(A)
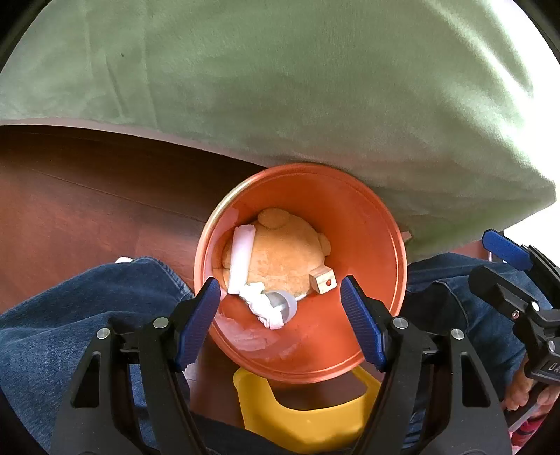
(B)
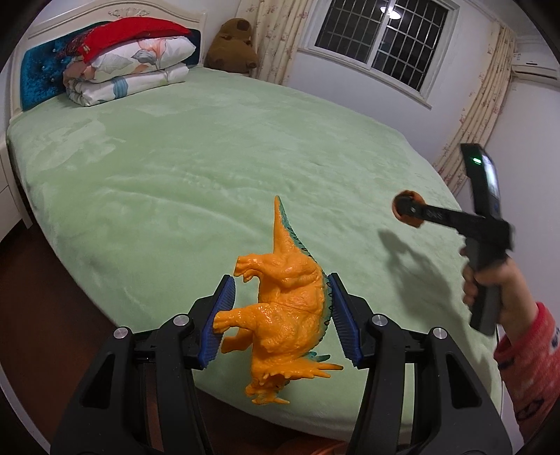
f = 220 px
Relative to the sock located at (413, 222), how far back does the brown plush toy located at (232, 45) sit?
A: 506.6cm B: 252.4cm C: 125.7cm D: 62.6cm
C

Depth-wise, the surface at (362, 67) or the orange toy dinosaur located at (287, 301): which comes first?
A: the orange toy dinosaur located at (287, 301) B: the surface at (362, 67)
A

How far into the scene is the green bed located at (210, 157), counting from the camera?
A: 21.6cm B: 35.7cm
B

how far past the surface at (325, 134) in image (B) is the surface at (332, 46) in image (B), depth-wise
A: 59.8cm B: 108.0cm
B

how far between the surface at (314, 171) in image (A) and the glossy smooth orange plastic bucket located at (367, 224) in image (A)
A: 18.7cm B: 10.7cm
B

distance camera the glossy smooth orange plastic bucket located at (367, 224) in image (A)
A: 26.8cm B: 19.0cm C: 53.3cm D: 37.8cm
A

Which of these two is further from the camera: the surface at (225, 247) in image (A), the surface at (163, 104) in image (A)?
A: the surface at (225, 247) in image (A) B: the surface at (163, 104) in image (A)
A

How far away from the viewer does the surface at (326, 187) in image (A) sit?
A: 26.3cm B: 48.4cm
A

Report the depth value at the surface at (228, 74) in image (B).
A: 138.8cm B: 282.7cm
A

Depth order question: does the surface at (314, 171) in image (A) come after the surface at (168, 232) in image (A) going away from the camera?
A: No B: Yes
A

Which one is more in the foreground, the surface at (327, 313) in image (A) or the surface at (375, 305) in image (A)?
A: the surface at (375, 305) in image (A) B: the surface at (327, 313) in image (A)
A

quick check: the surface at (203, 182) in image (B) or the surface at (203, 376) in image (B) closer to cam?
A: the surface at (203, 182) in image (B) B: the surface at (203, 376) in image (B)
B

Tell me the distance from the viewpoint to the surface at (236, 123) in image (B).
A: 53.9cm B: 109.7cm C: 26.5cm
A

